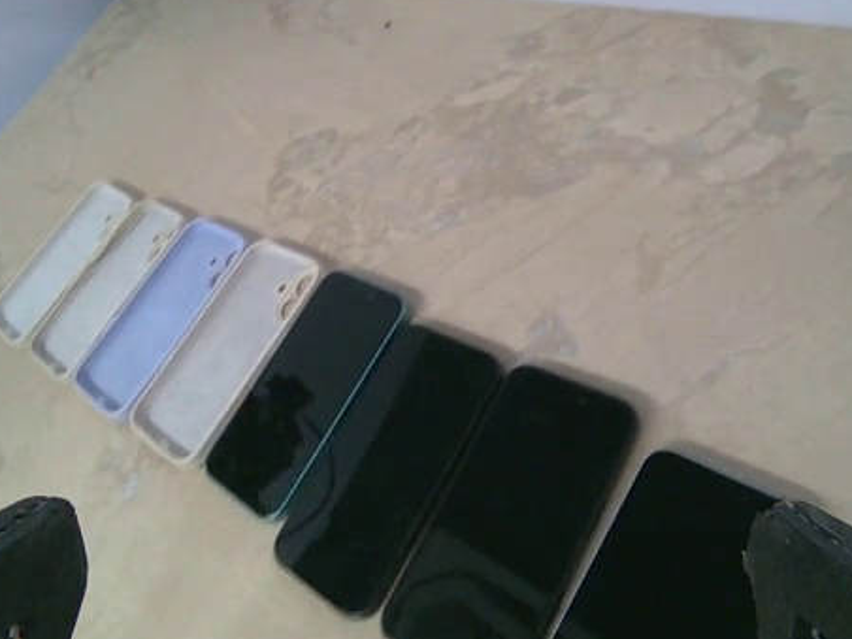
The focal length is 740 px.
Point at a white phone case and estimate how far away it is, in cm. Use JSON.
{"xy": [117, 272], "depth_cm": 58.4}
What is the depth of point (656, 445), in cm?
33.1
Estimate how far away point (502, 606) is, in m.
0.317
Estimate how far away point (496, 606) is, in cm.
31.8
